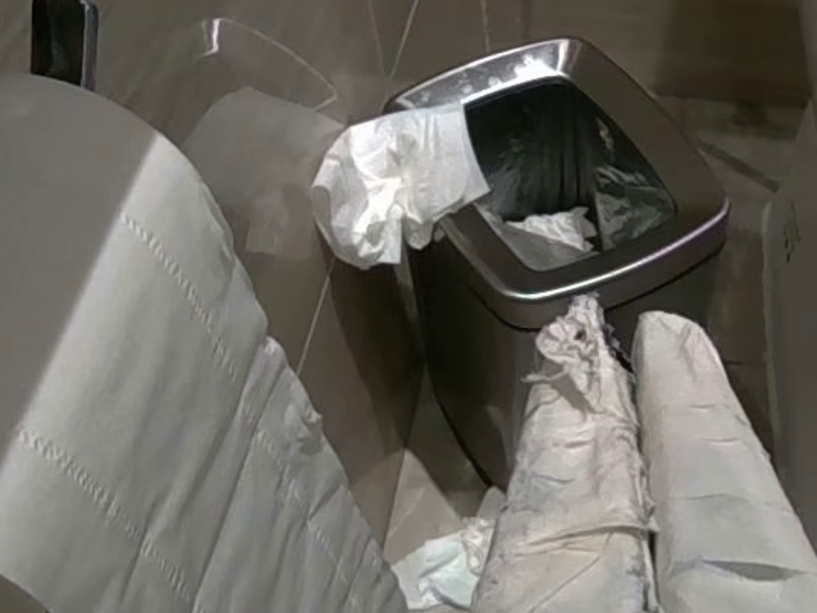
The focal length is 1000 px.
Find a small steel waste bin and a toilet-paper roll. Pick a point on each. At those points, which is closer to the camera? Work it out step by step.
Small steel waste bin: pixel (601, 176), depth ≈ 72.1 cm
Toilet-paper roll: pixel (25, 407), depth ≈ 18.6 cm
Depths: 18.6 < 72.1
Answer: toilet-paper roll
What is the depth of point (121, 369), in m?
0.210
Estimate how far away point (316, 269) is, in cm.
60.9
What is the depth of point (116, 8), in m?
0.352
